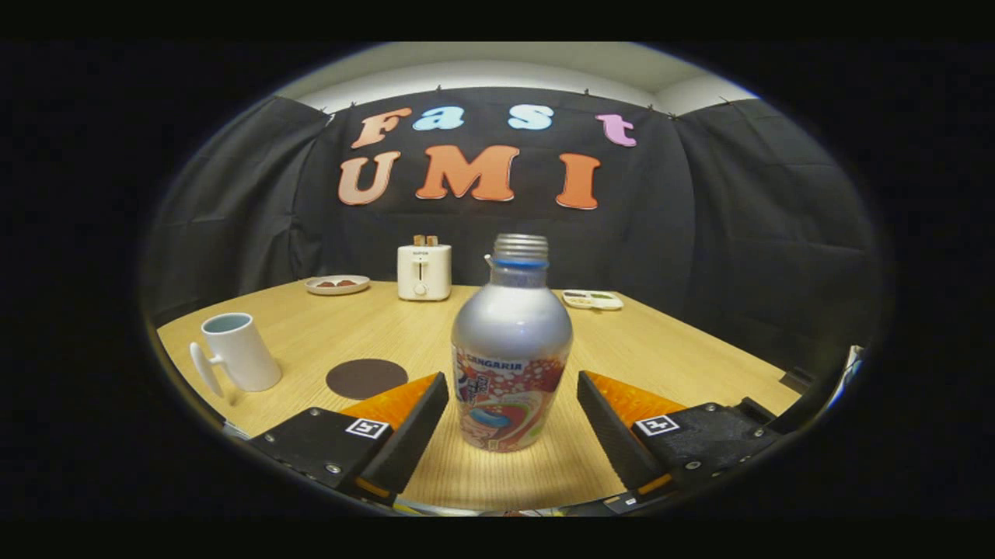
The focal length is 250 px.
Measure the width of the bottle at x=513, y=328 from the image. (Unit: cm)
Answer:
6.9 cm.
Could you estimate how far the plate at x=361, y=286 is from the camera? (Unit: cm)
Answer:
64.6 cm.
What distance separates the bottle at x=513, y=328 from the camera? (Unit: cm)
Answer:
13.0 cm.
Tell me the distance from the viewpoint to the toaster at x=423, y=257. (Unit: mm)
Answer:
590 mm.
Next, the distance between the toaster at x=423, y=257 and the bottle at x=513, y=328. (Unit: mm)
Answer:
515 mm.
